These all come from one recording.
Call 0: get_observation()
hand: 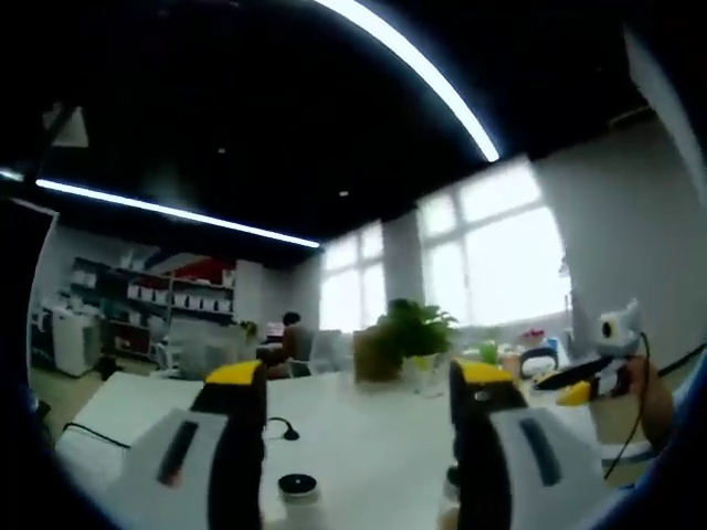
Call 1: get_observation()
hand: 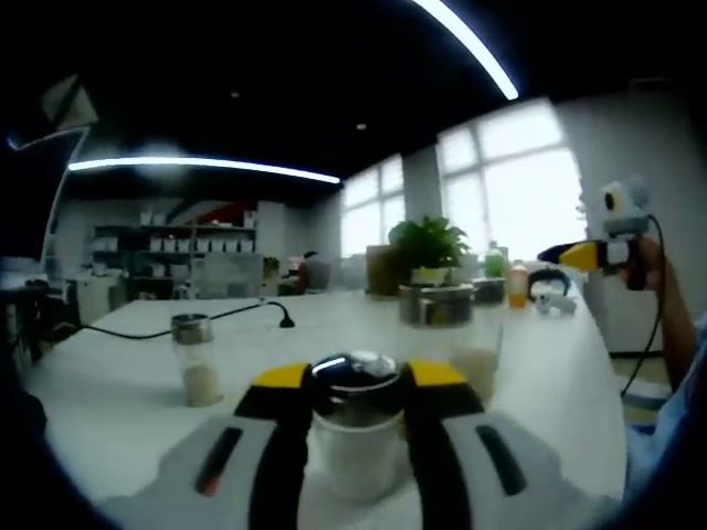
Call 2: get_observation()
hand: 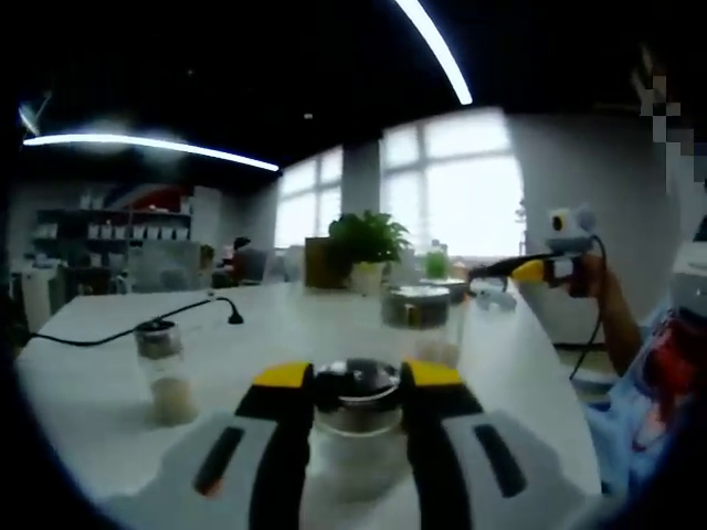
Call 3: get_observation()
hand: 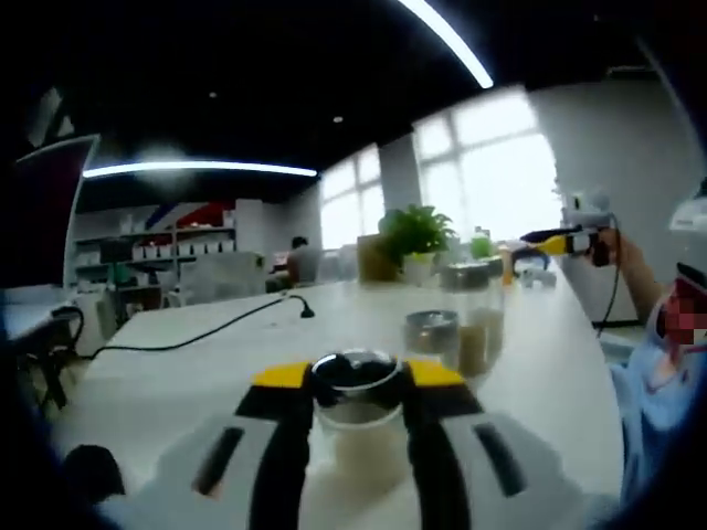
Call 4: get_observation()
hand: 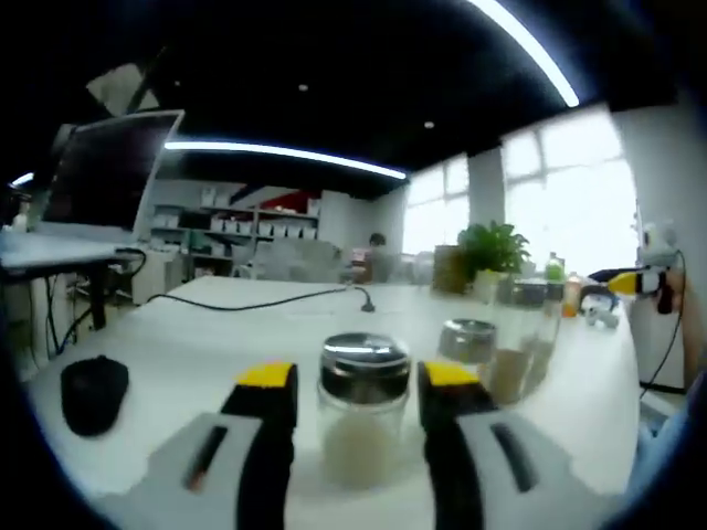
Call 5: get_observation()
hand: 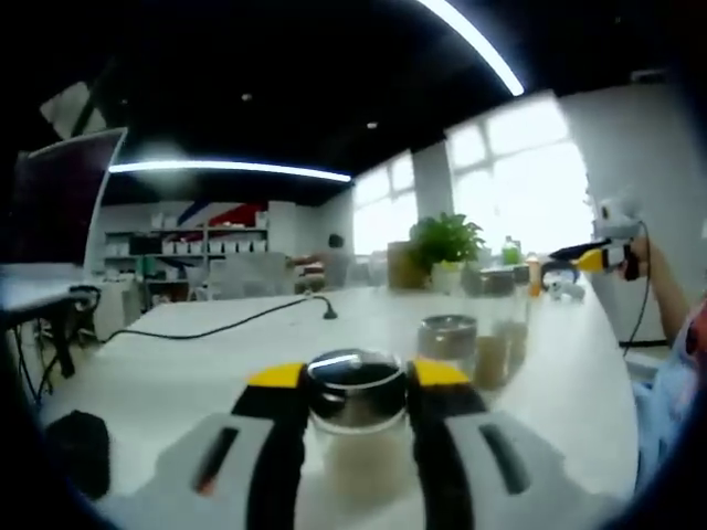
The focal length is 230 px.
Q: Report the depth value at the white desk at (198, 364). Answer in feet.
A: 0.8 ft
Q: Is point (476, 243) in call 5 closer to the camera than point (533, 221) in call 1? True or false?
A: true
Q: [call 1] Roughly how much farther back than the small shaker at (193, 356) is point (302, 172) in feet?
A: 11.4 ft
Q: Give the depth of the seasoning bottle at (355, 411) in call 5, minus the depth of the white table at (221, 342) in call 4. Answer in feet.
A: -0.6 ft
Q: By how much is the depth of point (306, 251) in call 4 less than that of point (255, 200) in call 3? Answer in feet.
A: 11.2 ft
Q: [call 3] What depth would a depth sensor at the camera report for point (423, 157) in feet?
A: 9.0 ft
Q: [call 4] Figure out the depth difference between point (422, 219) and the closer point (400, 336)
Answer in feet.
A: 12.1 ft
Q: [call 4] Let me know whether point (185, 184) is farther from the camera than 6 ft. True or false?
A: true
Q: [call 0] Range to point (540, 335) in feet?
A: 3.7 ft
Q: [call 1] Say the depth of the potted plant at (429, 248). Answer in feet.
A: 3.1 ft
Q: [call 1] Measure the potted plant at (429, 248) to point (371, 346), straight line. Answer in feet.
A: 2.2 ft
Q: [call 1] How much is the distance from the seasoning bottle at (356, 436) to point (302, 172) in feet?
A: 13.1 ft
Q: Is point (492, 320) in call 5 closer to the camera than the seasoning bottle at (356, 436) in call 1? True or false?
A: false
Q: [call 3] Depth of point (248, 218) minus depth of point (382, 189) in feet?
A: 4.9 ft
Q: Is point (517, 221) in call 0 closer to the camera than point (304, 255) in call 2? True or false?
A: false
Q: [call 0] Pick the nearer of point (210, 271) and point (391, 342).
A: point (391, 342)
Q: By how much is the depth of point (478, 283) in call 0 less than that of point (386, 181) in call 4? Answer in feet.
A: 9.7 ft
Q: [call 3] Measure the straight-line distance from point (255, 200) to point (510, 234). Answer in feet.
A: 16.9 ft
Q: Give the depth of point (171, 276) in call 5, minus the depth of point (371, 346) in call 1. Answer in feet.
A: 10.6 ft
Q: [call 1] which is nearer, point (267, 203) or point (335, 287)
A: point (335, 287)
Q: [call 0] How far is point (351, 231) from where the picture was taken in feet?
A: 13.5 ft
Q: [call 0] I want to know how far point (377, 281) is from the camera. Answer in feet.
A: 11.4 ft
